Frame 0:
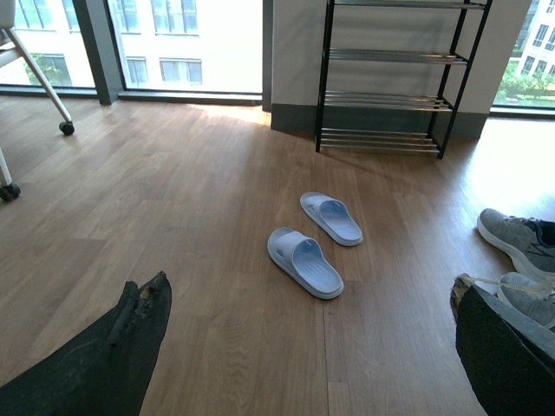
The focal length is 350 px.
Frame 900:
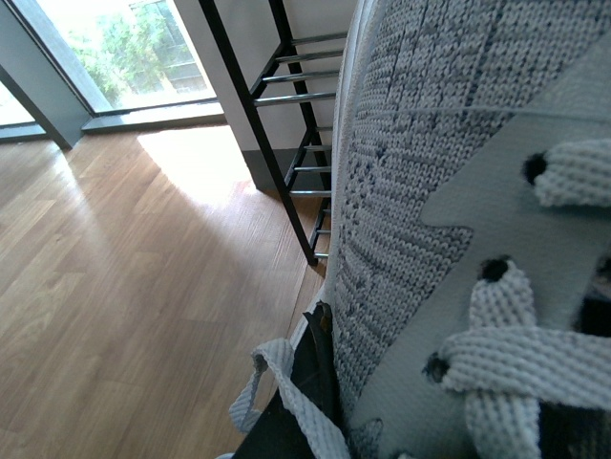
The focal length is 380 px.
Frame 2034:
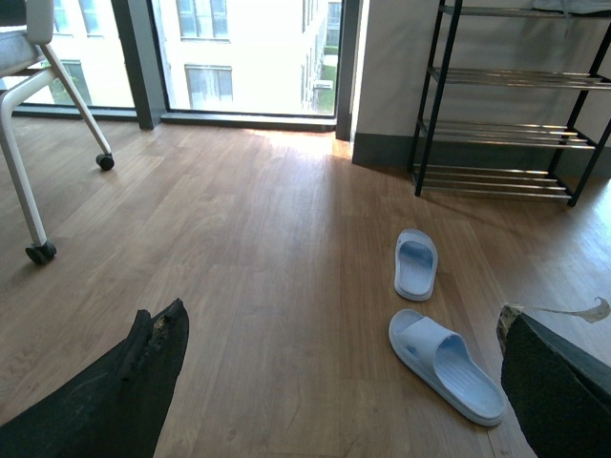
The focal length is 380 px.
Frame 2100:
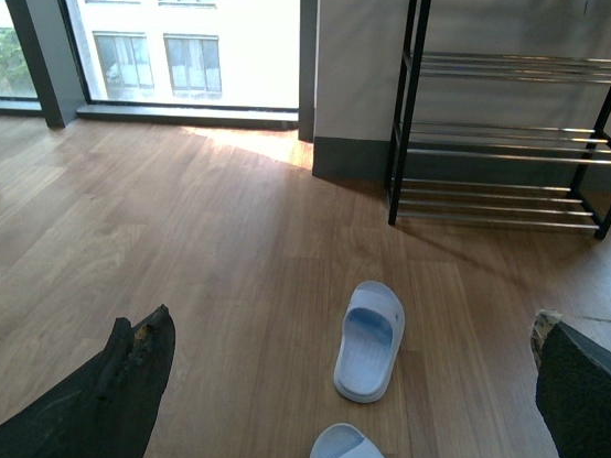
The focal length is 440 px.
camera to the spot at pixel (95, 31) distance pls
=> roughly 1.642 meters
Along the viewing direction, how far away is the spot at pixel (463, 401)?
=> roughly 0.652 meters
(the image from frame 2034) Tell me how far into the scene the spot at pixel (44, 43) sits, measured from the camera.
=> roughly 0.926 meters
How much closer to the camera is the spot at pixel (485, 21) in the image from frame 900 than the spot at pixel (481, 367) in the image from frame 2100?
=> 0.639 meters
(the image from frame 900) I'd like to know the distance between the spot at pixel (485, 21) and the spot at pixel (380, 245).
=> roughly 0.042 meters
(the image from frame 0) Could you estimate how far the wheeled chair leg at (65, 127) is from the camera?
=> roughly 1.500 meters
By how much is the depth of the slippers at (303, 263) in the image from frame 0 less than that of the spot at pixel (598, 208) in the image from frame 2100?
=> 0.340 meters
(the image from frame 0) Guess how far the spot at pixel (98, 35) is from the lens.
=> roughly 1.664 meters
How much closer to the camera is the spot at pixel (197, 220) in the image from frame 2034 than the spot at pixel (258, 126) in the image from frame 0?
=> 0.516 meters
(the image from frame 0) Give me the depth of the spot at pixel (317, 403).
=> roughly 0.571 meters
